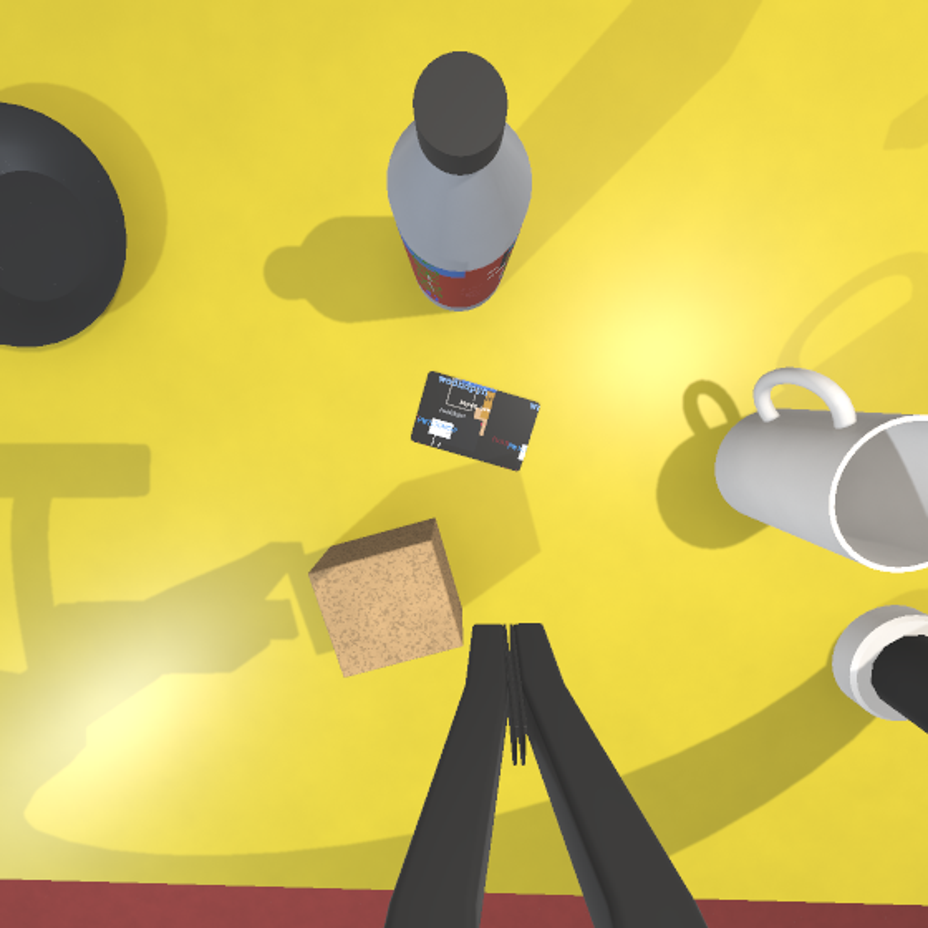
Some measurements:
EE-frame vertical error the card	up: 0.003 meters
tool tip to the mug along axis	0.138 meters
the card forward separation from the gripper tips along the approach axis	0.224 meters
Aim at the plate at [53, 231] image vertical direction	up
gripper-frame up/down to the bottle	up: 0.128 meters
TCP line-up move for the mug	right: 0.182 meters and up: 0.004 meters
the box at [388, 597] lateral side relative to the gripper	left
fingertip distance (pixel [338, 393])	0.252 meters
